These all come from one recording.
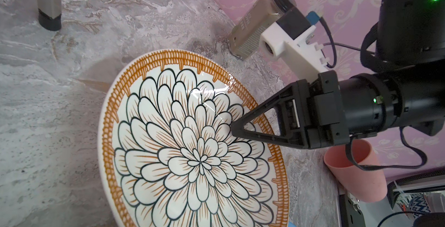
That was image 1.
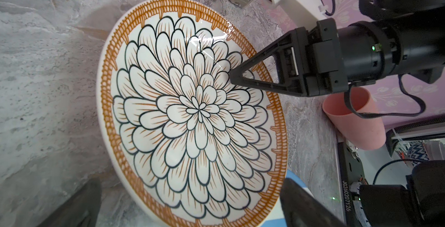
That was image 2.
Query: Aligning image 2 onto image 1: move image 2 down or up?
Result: down
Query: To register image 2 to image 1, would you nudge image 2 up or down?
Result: down
